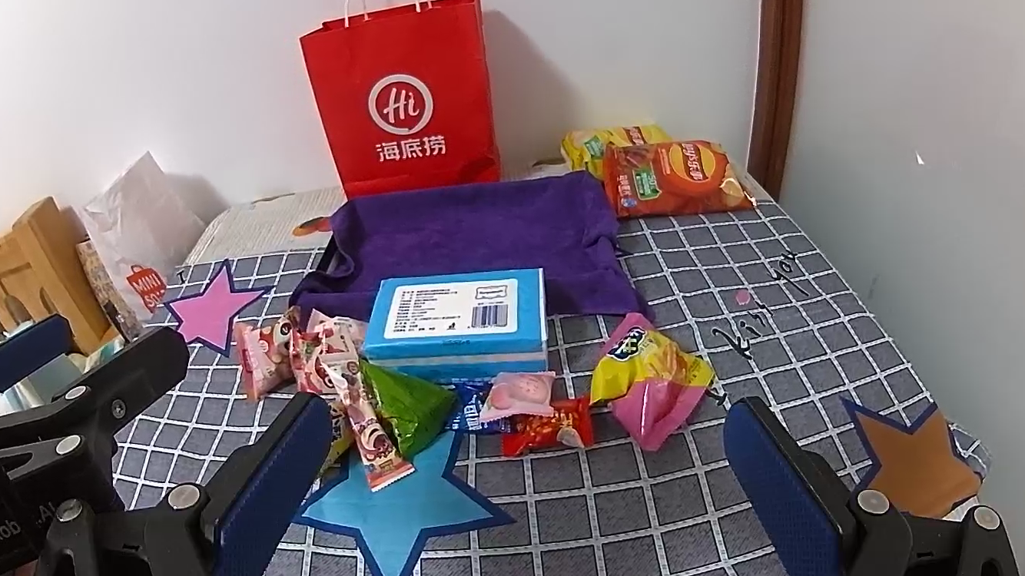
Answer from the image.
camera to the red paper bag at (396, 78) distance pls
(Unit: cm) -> The red paper bag at (396, 78) lies at roughly 54.1 centimetres from the camera.
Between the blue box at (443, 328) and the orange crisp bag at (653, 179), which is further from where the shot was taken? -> Of the orange crisp bag at (653, 179) and the blue box at (443, 328), the one with the larger depth is the orange crisp bag.
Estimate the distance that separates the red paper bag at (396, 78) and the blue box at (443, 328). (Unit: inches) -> In the real scene, the red paper bag at (396, 78) and the blue box at (443, 328) are separated by 13.2 inches, point to point.
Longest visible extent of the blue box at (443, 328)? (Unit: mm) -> Judging from the image, the blue box at (443, 328) is about 155 millimetres long.
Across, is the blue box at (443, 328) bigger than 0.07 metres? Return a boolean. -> true
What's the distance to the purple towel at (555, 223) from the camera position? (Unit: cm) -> From the viewpoint of this photo, the purple towel at (555, 223) is 58.3 centimetres away.
